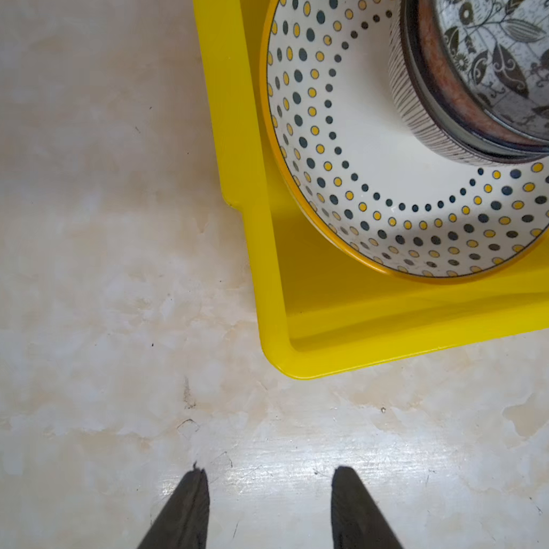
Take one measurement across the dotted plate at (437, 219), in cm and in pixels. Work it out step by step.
Actual size ≈ 18.5 cm
Edges: (267, 29), (523, 254)
Apparent size = √((523 − 267)² + (254 − 29)²) = 341 px
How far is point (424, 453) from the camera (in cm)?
27.3
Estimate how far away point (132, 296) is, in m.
0.247
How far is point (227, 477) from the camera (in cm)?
25.8
